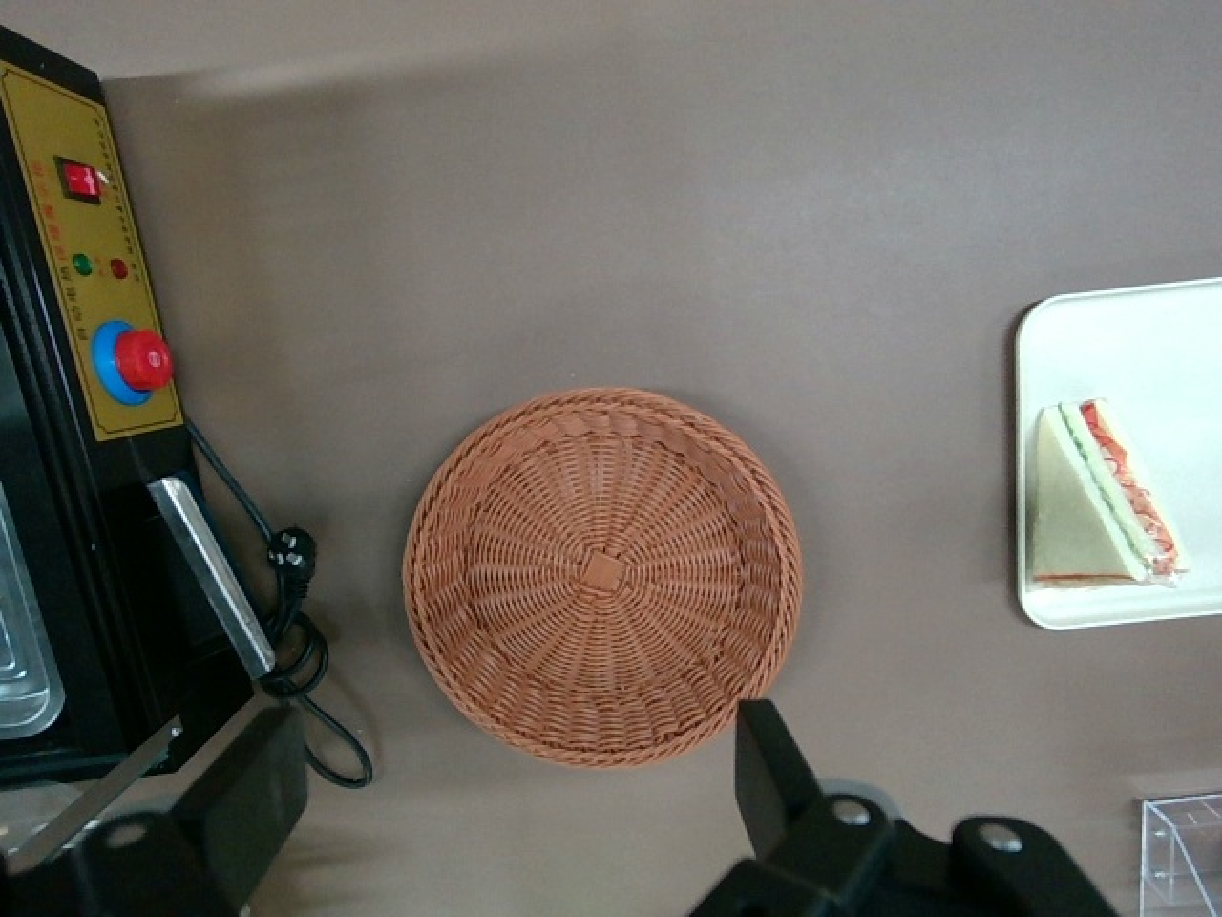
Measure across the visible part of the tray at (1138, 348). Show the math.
True size ≈ 26.4 cm
Opposite edges: (1118, 291), (1118, 623)
Size in pixels = 623 − 291 = 332 px
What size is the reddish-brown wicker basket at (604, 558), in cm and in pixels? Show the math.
True size ≈ 29.0 cm
Opposite edges: (403, 576), (800, 576)
Size in pixels = 800 − 403 = 397 px
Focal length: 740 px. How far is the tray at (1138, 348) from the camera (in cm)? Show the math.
Depth = focal length × true size ÷ size in pixels = 740 × 26.4 ÷ 332 = 58.8 cm
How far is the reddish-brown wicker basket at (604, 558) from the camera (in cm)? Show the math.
Depth = focal length × true size ÷ size in pixels = 740 × 29.0 ÷ 397 = 54.1 cm
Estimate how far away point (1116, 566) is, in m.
0.498
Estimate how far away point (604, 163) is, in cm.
54.1
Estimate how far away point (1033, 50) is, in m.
0.523
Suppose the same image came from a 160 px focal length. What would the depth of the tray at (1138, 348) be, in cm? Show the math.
Depth = focal length × true size ÷ size in pixels = 160 × 26.4 ÷ 332 = 12.7 cm
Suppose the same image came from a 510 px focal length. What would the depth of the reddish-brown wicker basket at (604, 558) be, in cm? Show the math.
Depth = focal length × true size ÷ size in pixels = 510 × 29.0 ÷ 397 = 37.3 cm
